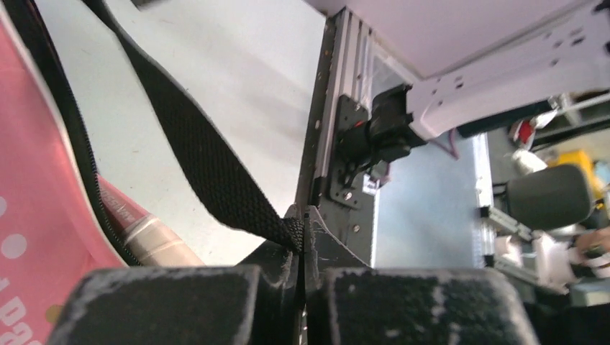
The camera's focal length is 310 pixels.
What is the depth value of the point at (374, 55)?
25.6 inches
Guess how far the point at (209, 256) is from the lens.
13.8 inches
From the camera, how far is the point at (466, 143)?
32.6 inches
